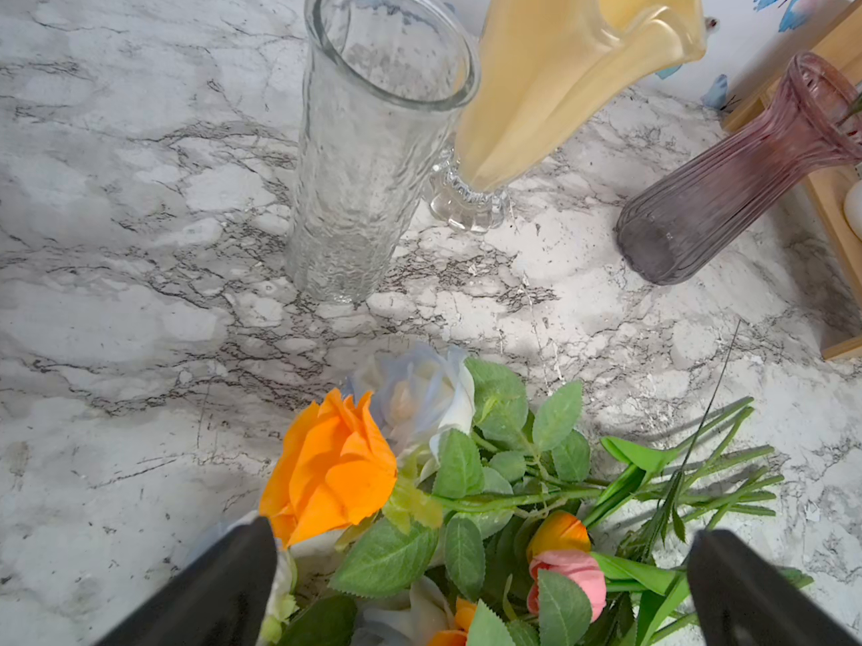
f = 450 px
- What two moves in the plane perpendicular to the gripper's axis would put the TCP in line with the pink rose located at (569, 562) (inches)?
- 2.0in right and 5.9in down
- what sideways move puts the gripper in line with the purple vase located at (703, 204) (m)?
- 0.199m right
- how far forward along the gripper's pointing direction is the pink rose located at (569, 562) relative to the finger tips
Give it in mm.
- 97mm
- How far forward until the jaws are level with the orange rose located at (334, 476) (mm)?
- 78mm
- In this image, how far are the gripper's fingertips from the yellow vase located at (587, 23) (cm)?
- 22.2cm
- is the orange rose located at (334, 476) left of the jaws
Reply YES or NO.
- YES
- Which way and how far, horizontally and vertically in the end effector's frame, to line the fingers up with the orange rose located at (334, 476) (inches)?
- 2.5in left and 2.6in down
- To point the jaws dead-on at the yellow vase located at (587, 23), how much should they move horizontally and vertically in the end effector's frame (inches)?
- 2.1in right and 3.9in up
